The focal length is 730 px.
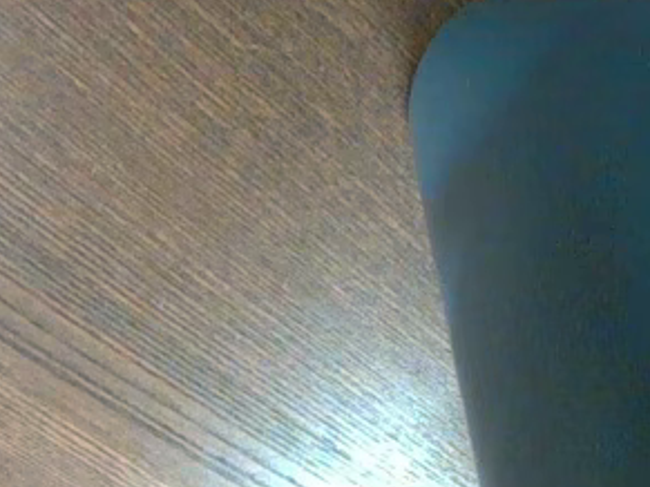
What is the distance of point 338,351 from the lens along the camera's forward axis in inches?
9.16

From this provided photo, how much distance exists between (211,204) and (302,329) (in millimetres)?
49

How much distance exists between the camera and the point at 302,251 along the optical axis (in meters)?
0.219

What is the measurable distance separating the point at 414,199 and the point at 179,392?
0.098 metres

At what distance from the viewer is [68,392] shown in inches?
9.27

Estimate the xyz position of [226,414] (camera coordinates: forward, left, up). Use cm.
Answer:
(24.1, 3.3, -5.7)

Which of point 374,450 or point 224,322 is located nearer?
point 224,322

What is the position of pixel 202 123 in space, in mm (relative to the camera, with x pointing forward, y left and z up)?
(204, 34, 33)

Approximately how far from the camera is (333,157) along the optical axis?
20.8 centimetres

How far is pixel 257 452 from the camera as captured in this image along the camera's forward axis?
247 mm

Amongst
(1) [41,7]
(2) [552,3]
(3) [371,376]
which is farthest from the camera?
(3) [371,376]

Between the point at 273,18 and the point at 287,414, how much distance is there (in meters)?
0.126

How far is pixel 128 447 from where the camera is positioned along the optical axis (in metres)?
0.245

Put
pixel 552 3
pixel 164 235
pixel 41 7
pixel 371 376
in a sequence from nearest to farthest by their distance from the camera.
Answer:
pixel 552 3, pixel 41 7, pixel 164 235, pixel 371 376

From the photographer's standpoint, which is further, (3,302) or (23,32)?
(3,302)

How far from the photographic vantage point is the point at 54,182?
0.685 feet

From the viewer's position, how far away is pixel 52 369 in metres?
0.232

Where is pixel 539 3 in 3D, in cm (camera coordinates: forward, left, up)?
(15.3, -4.5, 5.1)

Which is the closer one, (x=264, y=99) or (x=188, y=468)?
(x=264, y=99)

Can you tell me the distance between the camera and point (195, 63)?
0.197 m

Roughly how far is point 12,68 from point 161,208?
0.054 m
